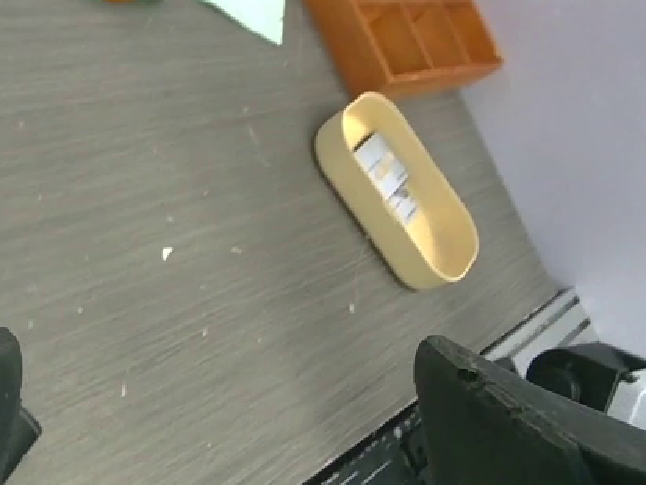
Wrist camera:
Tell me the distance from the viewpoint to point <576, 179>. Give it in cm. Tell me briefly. Maybe 85.1 cm.
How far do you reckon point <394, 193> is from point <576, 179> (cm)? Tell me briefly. About 28.9 cm.
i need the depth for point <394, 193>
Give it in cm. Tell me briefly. Depth: 67.6 cm.
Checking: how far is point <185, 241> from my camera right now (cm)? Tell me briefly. Estimated at 48.0 cm.
